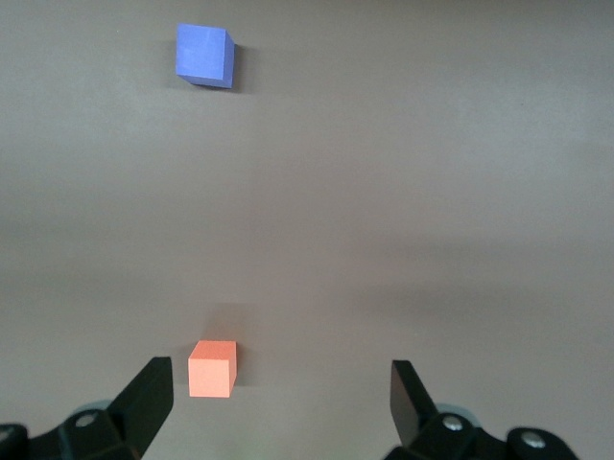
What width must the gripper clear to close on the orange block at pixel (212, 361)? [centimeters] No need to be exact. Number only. 7
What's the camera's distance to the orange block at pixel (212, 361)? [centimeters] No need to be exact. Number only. 54
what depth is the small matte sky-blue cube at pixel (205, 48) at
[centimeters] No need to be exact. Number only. 45
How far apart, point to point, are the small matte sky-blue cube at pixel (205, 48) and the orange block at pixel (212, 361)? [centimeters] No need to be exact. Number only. 43
